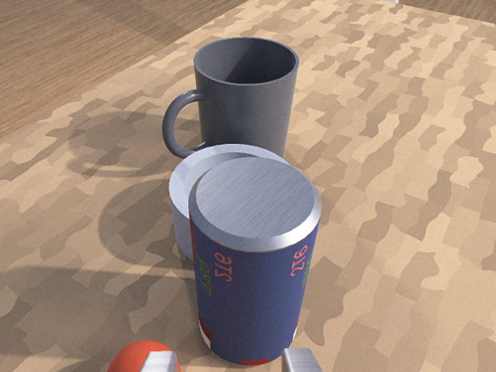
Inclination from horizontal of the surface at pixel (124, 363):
22°
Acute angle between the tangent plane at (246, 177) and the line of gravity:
90°
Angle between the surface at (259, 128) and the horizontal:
88°
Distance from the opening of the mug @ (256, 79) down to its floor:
9.5 centimetres
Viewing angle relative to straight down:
48°
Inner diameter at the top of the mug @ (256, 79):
8.4 centimetres
